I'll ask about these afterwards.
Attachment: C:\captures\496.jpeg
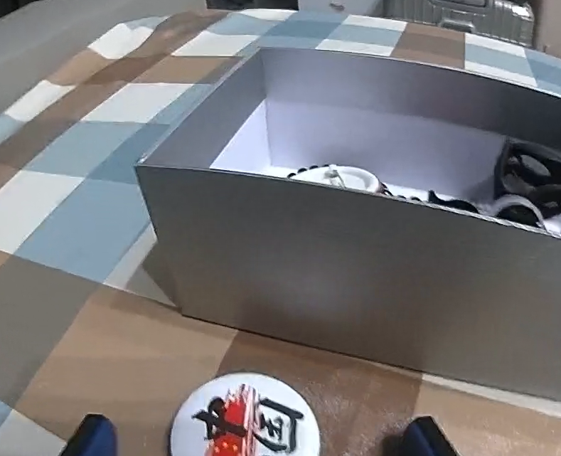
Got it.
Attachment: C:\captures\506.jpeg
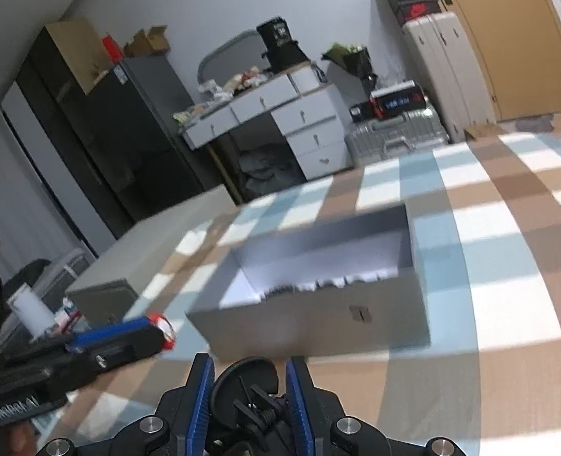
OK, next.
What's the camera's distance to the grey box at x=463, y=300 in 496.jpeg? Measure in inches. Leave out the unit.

4

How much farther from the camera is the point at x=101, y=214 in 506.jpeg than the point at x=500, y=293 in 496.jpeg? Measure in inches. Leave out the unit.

102

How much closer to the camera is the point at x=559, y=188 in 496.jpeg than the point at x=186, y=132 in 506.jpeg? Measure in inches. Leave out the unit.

72

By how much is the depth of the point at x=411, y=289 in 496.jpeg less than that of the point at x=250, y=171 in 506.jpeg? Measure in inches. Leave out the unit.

78

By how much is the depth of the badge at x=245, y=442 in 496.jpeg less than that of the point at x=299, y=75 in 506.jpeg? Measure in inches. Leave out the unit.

58

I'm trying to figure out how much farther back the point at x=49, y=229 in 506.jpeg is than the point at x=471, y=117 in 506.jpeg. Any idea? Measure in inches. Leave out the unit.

57

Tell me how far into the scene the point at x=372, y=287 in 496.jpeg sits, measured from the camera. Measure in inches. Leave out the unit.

4

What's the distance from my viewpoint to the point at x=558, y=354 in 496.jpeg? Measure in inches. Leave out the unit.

4

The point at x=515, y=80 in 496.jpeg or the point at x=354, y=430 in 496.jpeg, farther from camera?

point at x=515, y=80 in 496.jpeg

